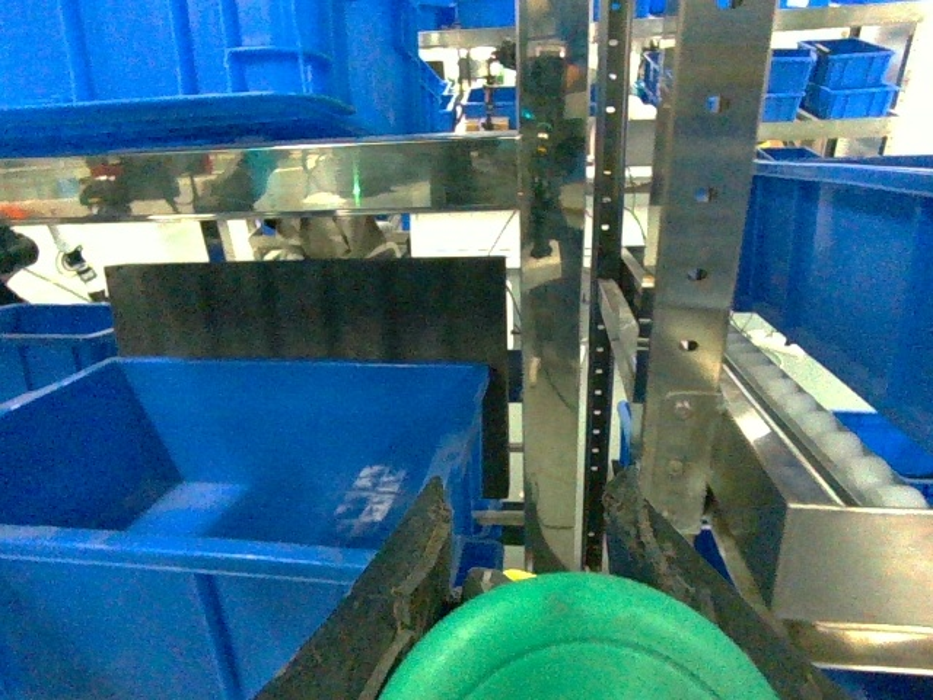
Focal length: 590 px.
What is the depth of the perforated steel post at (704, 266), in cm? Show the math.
Physical span ~ 4.8 cm
Edges: (657, 260), (736, 271)
Span in the image = sqrt((736 - 657)**2 + (271 - 260)**2) = 80 px
Depth = focal length * physical span / span in the image = 590 * 4.8 / 80 = 35.4 cm
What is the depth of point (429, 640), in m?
0.071
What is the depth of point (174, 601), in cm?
35.4
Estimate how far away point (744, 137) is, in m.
0.311
